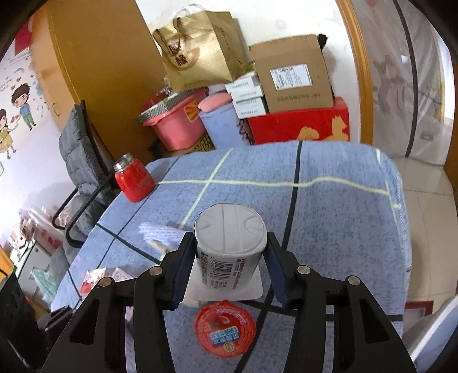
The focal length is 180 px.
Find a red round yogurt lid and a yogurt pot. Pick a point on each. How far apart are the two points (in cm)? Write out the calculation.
Red round yogurt lid: pixel (225, 328), depth: about 10.2 cm
Yogurt pot: pixel (231, 233), depth: about 10.5 cm
Gap in the image plane: about 7.5 cm
Depth gap = 10.5 - 10.2 = 0.3 cm
Straight-line distance = sqrt(gap in the image plane^2 + depth gap^2) = sqrt(7.5^2 + 0.3^2) = 7.5 cm
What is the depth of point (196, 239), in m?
0.101
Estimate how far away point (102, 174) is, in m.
0.485
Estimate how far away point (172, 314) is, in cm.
16.1
